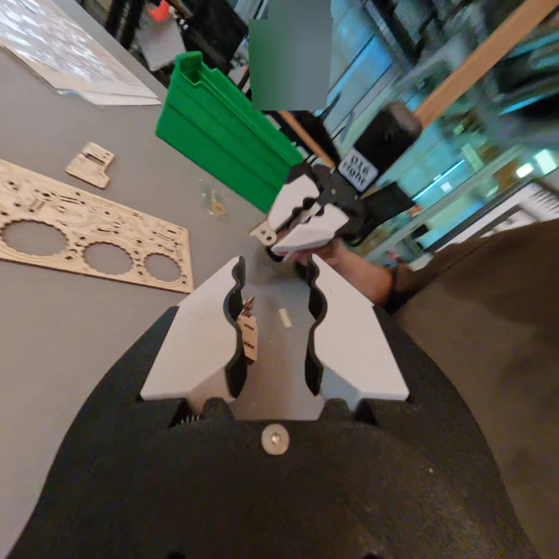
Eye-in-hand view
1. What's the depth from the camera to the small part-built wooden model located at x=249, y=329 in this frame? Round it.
0.20 m, roughly.
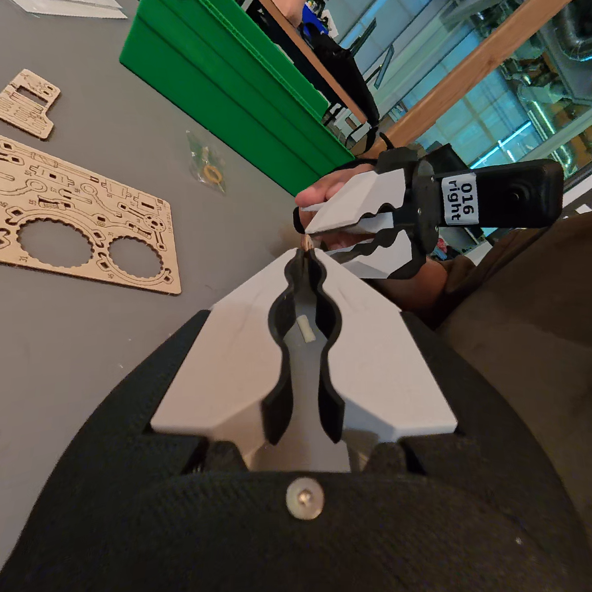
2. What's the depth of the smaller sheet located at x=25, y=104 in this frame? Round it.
0.21 m, roughly.
